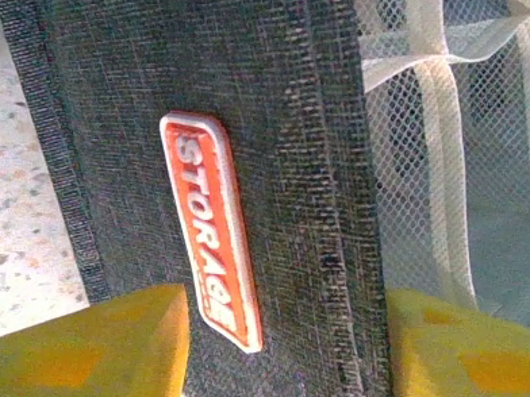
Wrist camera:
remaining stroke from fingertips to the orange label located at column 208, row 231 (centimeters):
1
